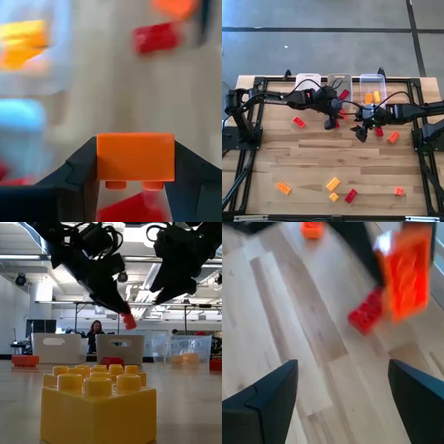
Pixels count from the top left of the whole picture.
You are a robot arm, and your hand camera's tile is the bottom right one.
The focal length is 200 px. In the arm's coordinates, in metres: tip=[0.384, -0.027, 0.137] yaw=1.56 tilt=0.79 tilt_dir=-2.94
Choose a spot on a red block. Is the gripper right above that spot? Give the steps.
Red block: pixel (365, 314)
Going straight down, the gripper lands at: (361, 397)
Gap right in the picture ≈ 0.013 m
Gap up in the picture ≈ 0.098 m
Picture right, in the arm's axes = (cos(yaw), sin(yaw)) = (cos(1.56), sin(1.56)) = (0.011, 1.000)
Picture up, in the arm's axes = (-sin(yaw), cos(yaw)) = (-1.000, 0.011)
Move = gap right × picture right + gap up × picture up = 0.013 × (0.011, 1.000) + 0.098 × (-1.000, 0.011) = (-0.098, 0.014) m
Goal = tip + move = (0.384, -0.027) + (-0.098, 0.014) = (0.286, -0.013) m
Distance to move = √((-0.098)² + 0.014²) = 0.099 m
Lined up (within 0.02 m)? 0.099 ≥ 0.02, so no
